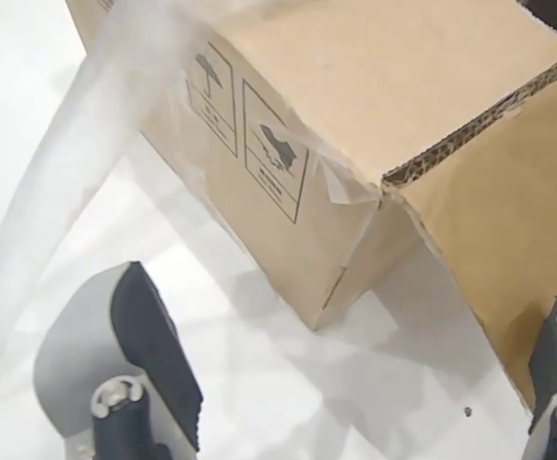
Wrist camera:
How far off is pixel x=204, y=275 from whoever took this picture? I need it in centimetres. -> About 26.7 cm
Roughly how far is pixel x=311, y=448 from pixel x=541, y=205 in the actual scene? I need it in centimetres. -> About 17.7 cm
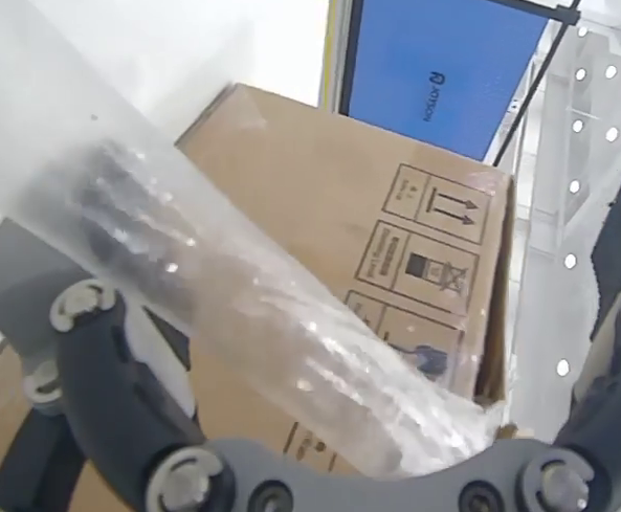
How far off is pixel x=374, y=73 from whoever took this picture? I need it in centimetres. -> About 262.4 cm
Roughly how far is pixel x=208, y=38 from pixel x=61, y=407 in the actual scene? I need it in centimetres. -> About 19.2 cm
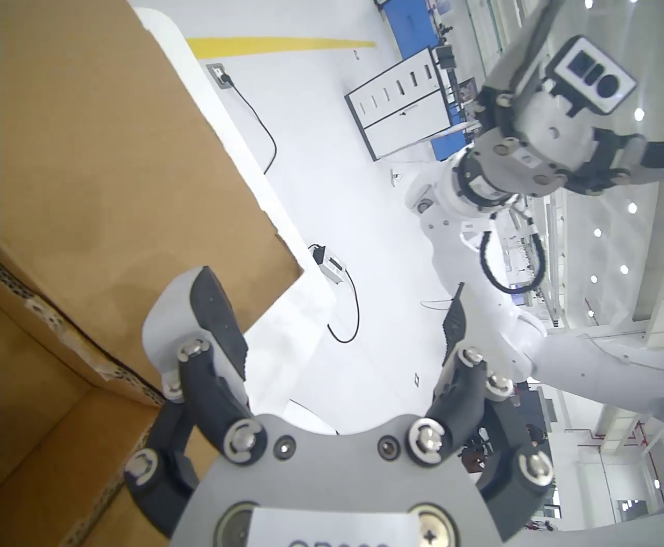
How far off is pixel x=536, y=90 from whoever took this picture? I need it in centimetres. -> About 15.0 cm
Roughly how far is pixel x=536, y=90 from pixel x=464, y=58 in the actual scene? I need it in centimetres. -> About 638.1 cm
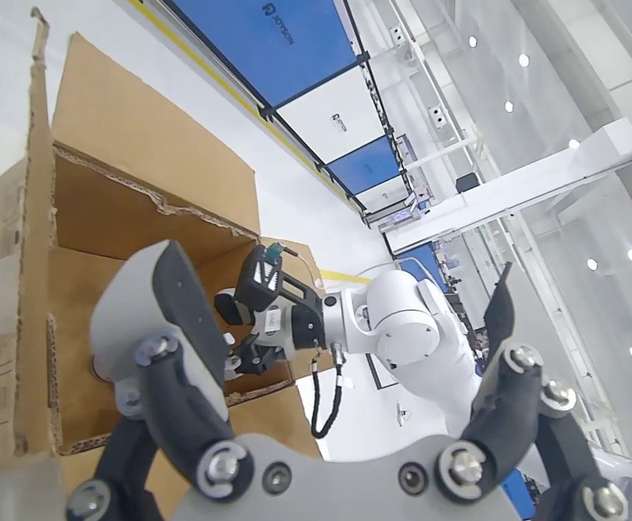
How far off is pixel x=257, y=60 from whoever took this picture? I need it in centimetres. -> About 245.3 cm
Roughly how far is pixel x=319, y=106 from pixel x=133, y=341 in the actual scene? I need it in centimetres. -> About 332.8 cm
